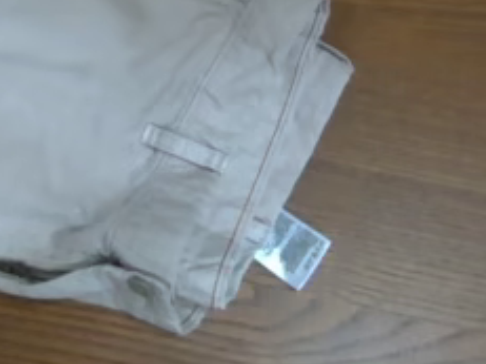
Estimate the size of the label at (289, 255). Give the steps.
True size ≈ 3.8 cm
Endpoints: (276, 276), (309, 224)
Size in the image = √((309 - 276)² + (276 - 224)²) = 62 px
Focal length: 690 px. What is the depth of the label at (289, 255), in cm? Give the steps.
Distance from the camera = focal length × true size / size in the image = 690 × 3.8 / 62 = 42.3 cm
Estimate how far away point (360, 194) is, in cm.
44.5
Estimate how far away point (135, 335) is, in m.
0.413
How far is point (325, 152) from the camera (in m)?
0.452
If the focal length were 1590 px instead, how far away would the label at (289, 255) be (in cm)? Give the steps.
Distance from the camera = focal length × true size / size in the image = 1590 × 3.8 / 62 = 97.5 cm
